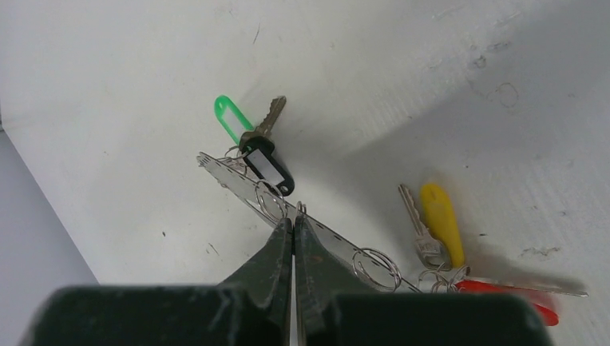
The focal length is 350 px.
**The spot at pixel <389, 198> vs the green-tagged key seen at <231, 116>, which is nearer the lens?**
The spot at pixel <389, 198>.

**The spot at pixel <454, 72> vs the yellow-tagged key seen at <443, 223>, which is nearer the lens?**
The spot at pixel <454, 72>.

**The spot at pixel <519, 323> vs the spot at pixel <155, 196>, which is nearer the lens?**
The spot at pixel <519, 323>.

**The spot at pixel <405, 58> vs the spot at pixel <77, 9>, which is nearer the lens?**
The spot at pixel <405, 58>.

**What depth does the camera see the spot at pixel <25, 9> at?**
0.428 m.

